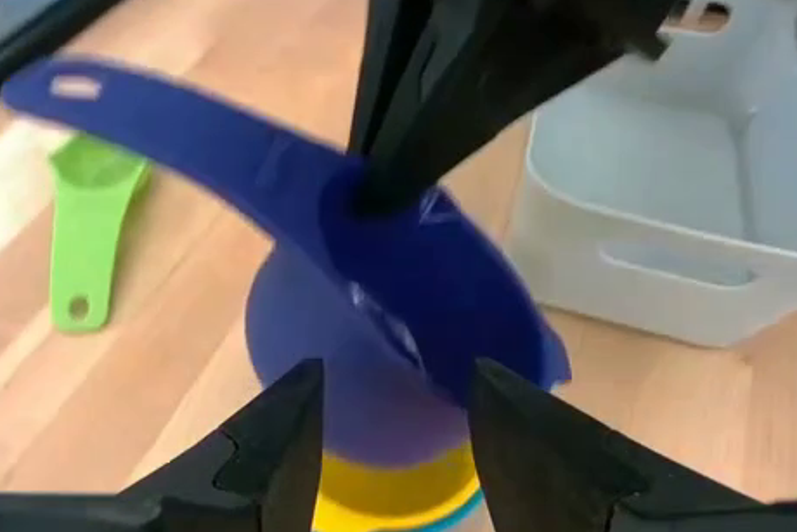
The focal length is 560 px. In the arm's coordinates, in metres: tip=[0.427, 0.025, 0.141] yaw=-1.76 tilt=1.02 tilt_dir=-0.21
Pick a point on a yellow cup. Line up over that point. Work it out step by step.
Yellow cup: at (382, 484)
Going straight down, the gripper lands at: (378, 443)
Offset right in the picture ≈ 0.006 m
Offset up in the picture ≈ 0.007 m (as if seen from straight overhead; perspective puts the point's pixel below the landing spot)
Picture right, in the arm's axes = (cos(yaw), sin(yaw)) = (cos(-1.76), sin(-1.76)) = (-0.188, -0.982)
Picture up, in the arm's axes = (-sin(yaw), cos(yaw)) = (0.982, -0.188)
Move = offset right · picture right + offset up · picture up = 0.006 · (-0.188, -0.982) + 0.007 · (0.982, -0.188) = (0.006, -0.007) m
Target = tip + move = (0.427, 0.025) + (0.006, -0.007) = (0.433, 0.018) m
Distance to move = √(0.006² + (-0.007)²) = 0.009 m
Already lined up (within 0.02 m)? 0.009 < 0.02, so yes
